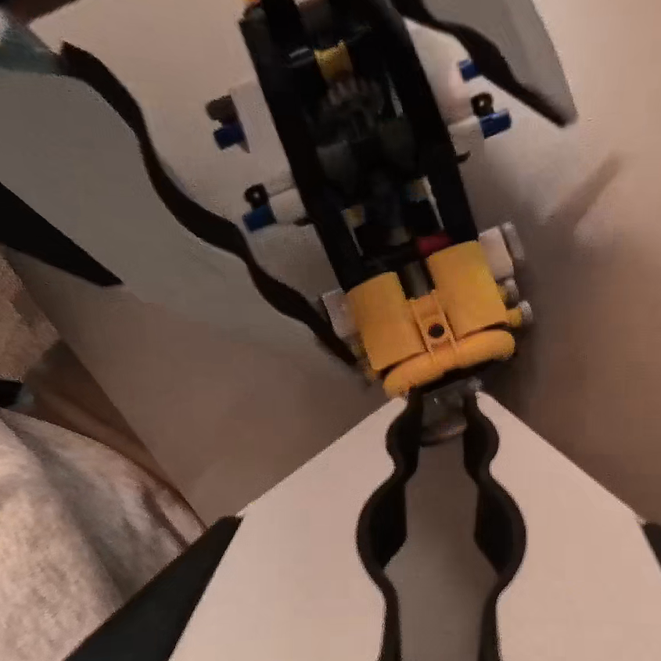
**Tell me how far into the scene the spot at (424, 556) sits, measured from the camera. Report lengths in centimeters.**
Roughly 19.7 centimeters.

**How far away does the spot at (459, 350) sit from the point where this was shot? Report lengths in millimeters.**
Roughly 164 millimeters.

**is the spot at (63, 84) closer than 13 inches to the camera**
Yep.

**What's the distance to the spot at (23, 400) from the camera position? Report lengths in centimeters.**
Roughly 38.9 centimeters.

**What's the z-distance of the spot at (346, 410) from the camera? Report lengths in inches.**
Roughly 9.1 inches.

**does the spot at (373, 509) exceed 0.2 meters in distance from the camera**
Nope.

